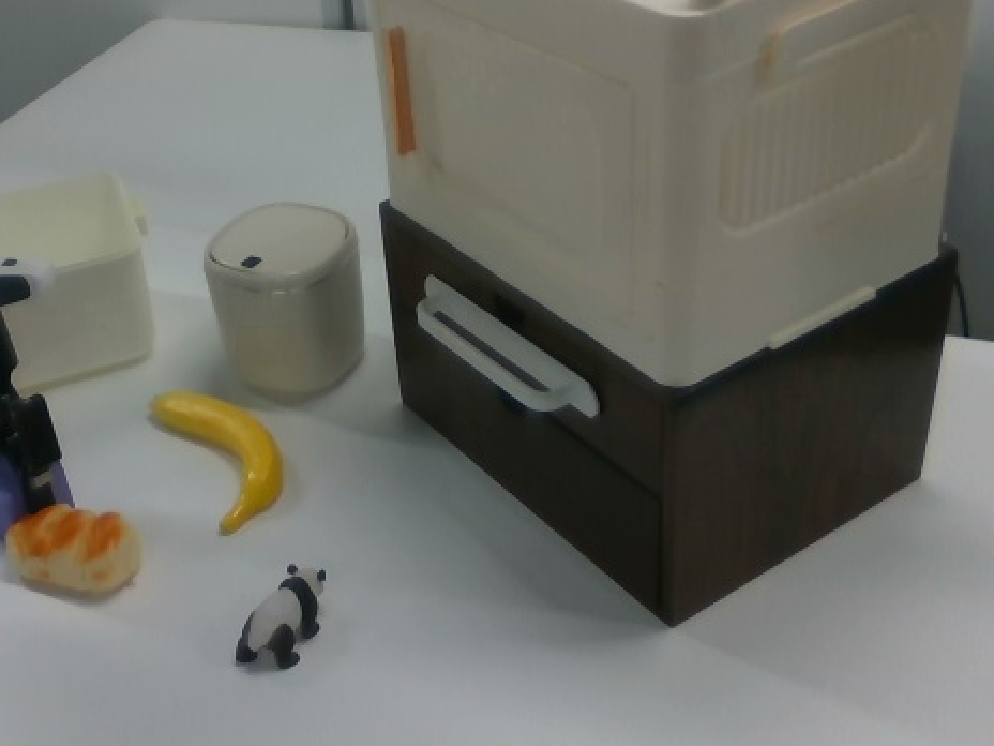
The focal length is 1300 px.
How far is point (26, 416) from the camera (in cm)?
103.3
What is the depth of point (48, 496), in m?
1.069
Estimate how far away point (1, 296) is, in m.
1.025
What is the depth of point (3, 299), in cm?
102.6
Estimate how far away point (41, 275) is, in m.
1.035
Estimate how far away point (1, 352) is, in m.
1.054
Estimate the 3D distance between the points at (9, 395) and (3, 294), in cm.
8.7
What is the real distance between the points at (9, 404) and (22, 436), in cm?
3.0
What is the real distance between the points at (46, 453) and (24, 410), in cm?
4.3
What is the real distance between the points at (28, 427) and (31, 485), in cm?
5.9
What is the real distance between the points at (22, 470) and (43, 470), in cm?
1.8
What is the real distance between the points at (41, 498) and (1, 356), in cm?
12.1
